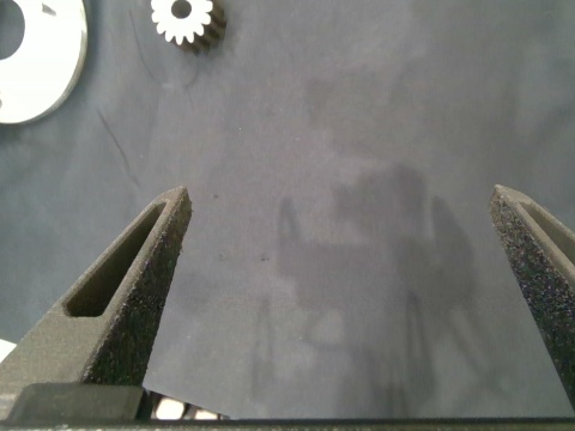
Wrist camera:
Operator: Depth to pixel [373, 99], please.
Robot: ~10.0 inches
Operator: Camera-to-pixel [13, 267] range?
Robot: ~13.0 inches
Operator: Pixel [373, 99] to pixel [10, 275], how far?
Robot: ~12.8 inches
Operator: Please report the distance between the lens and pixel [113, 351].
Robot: ~3.0 inches
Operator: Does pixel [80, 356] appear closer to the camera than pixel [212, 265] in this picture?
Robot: yep
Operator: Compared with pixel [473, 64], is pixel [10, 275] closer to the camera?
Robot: nope
